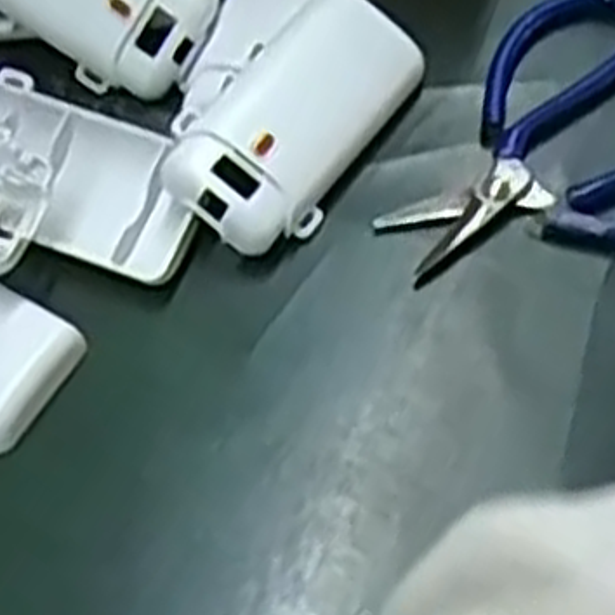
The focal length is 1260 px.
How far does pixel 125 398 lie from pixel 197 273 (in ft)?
0.155

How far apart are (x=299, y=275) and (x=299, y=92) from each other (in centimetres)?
5.7

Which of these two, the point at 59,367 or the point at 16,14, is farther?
the point at 16,14

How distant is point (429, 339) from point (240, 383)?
5.8 cm

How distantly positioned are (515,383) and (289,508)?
75 millimetres

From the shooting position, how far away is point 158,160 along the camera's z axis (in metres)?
0.394

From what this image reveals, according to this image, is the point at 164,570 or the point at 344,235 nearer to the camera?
the point at 164,570

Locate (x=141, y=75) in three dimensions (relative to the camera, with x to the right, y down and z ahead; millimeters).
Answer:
(-53, -74, 413)

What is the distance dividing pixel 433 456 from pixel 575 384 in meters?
0.047

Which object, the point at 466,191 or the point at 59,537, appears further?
the point at 466,191

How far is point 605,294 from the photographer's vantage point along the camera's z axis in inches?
14.79

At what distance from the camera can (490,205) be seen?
0.391 meters

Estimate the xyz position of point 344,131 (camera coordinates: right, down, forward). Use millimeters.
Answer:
(12, -54, 397)

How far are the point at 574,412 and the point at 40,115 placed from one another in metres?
0.189

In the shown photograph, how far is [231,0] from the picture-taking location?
1.414 feet

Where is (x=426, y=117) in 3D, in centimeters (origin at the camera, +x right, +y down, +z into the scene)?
(3.9, -6.2, 41.9)

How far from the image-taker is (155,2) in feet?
1.338

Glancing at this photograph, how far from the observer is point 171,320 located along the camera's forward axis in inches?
15.11

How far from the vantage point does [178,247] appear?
38.2 centimetres

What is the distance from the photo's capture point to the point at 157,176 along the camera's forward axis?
38.9 centimetres

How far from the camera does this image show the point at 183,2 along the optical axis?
0.411 meters
